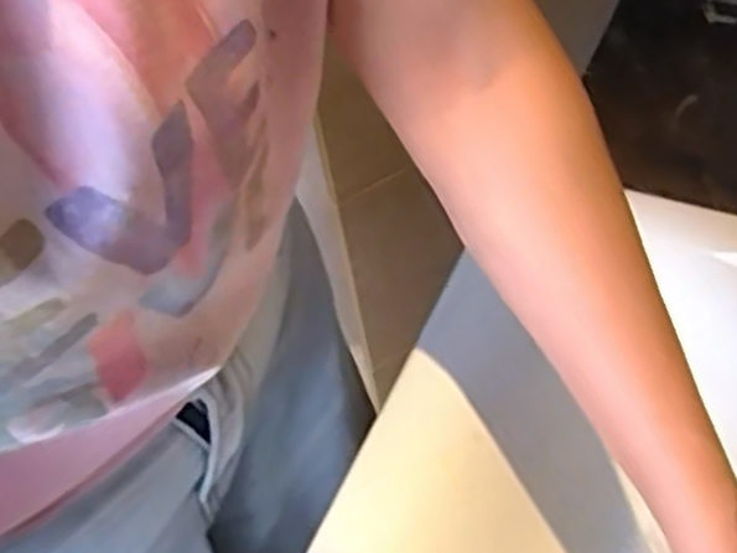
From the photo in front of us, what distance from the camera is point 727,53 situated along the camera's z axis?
77.5cm

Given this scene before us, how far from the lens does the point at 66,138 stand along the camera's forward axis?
0.211m

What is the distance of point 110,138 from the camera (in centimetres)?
21.3

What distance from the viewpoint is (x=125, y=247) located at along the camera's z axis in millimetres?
230

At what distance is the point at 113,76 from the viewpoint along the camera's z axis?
206mm

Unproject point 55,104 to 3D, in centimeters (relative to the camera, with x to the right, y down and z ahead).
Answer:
(-6.8, -3.9, 20.7)

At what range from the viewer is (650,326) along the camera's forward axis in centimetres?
33.5

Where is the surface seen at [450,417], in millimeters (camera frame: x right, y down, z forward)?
(45, 72, 478)

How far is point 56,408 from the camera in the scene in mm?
269

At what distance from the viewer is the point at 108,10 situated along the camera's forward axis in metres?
0.198

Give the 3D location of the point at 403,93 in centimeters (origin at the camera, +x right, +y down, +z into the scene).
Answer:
(1.3, -6.7, 31.9)

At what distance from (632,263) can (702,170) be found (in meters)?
0.417

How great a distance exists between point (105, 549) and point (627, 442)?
21.3 cm

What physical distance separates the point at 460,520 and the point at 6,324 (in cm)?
30.3

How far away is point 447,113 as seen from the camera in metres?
0.318

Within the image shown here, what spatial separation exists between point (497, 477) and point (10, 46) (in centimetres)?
34.9
